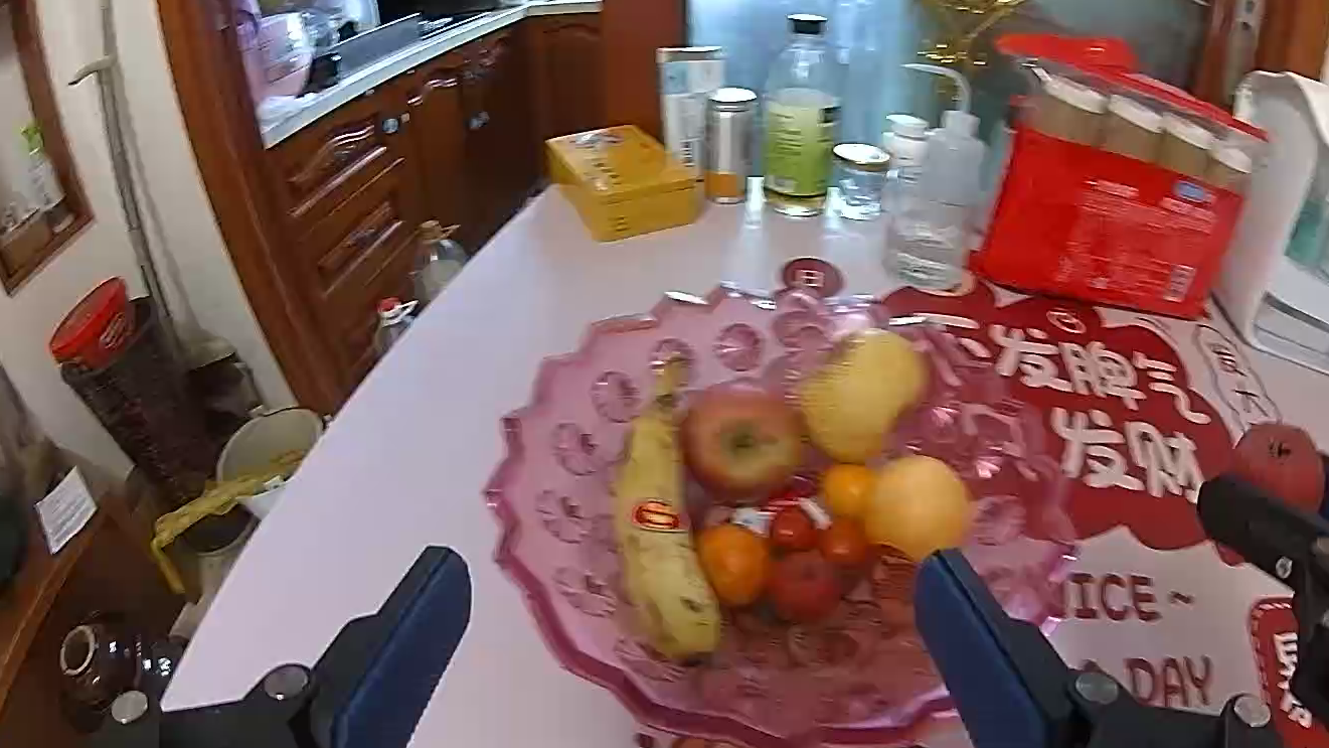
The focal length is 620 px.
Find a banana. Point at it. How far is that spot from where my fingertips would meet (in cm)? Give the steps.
Where the fingertips would meet: at (683, 552), depth: about 13.1 cm
Banana: at (674, 600), depth: about 23.2 cm
Forward = object depth - fingertip depth = 23.2 - 13.1 = 10.1 cm
Right of the fingertips: about -0.4 cm
Down from the fingertips: about 4.7 cm
Distance = sqrt(forward^2 + right^2 + down^2) = sqrt(10.1^2 + (-0.4)^2 + 4.7^2) = 11.1 cm
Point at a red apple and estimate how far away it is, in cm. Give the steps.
Location: (740, 432)
Opposite edges: (697, 396), (784, 484)
Span in the image = sqrt((784 - 697)^2 + (484 - 396)^2) = 124 px
Actual span: about 6.3 cm
Depth = focal length * actual span / span in the image = 620 * 6.3 / 124 = 31.5 cm
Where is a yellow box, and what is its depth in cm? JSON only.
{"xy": [618, 178], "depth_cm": 54.9}
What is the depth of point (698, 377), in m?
0.36
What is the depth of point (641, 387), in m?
0.35
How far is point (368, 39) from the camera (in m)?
1.16
